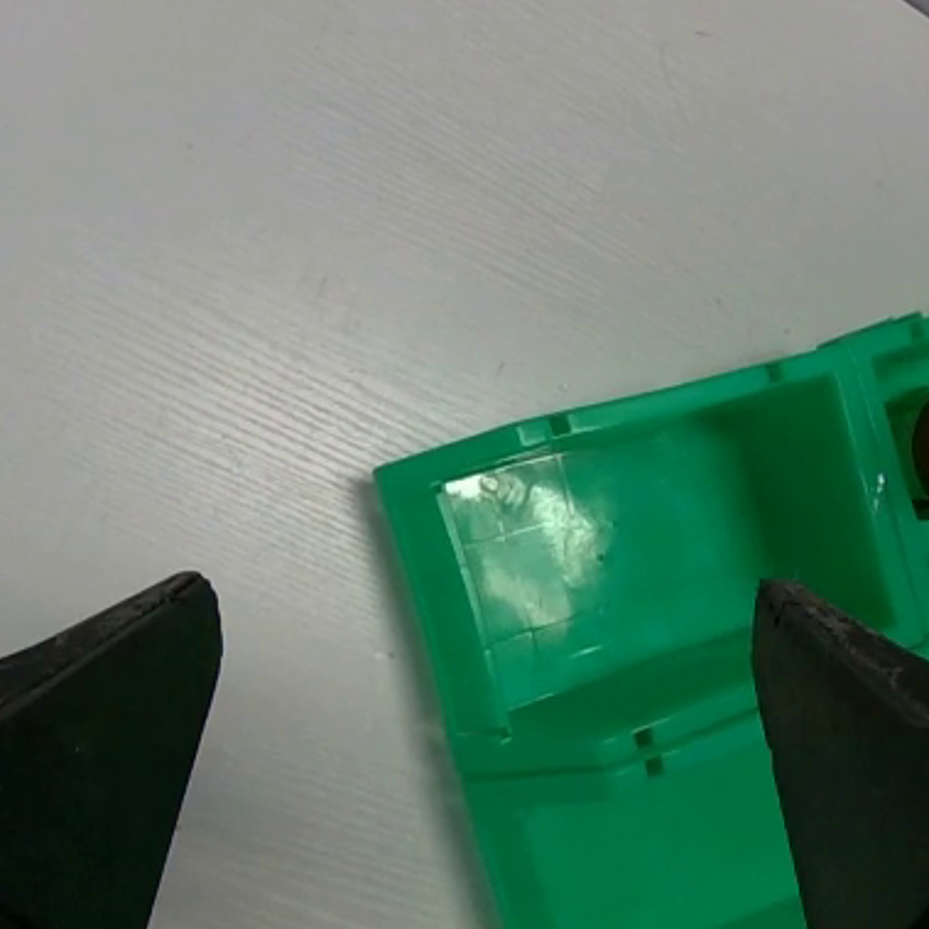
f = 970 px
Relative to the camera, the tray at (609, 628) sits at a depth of 41 centimeters.
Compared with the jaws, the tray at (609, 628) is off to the right.
